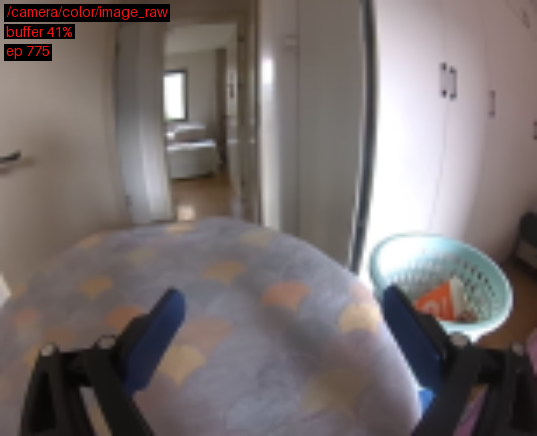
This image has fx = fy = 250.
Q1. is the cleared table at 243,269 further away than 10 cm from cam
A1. yes

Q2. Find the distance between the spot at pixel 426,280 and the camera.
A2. The spot at pixel 426,280 sits about 42.6 cm away.

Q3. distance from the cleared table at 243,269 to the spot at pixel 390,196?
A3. I'd say 55.8 cm.

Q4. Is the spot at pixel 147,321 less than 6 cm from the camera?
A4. no

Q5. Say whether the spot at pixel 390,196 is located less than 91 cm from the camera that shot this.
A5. yes

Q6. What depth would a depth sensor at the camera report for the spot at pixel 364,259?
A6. Maybe 75.3 cm.

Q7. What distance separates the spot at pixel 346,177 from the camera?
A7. It's 75.3 cm away.

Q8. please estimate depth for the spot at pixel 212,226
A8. 41.3 cm or so.

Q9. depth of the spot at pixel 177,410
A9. Close to 14.0 cm.

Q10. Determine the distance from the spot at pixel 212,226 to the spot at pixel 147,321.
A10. About 33.9 cm apart.

